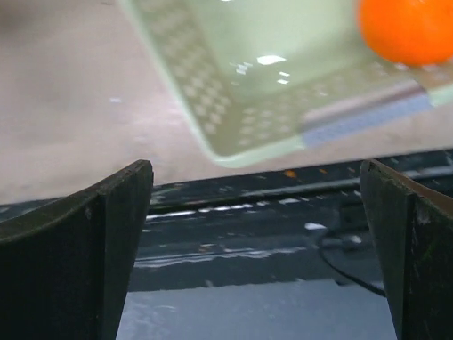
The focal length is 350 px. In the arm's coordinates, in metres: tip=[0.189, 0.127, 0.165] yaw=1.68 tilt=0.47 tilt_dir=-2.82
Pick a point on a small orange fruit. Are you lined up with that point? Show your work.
Small orange fruit: at (427, 2)
Going straight down, the gripper lands at: (277, 71)
Offset right in the picture ≈ 0.087 m
Offset up in the picture ≈ 0.061 m
Picture right, in the arm's axes = (cos(yaw), sin(yaw)) = (cos(1.68), sin(1.68)) = (-0.109, 0.994)
Picture up, in the arm's axes = (-sin(yaw), cos(yaw)) = (-0.994, -0.109)
Move = offset right × picture right + offset up × picture up = 0.087 × (-0.109, 0.994) + 0.061 × (-0.994, -0.109) = (-0.070, 0.080) m
New position = tip + move = (0.189, 0.127) + (-0.070, 0.080) = (0.119, 0.207) m
Distance to move = √((-0.070)² + 0.080²) = 0.106 m
Lined up (within 0.02 m)? 0.106 ≥ 0.02, so no
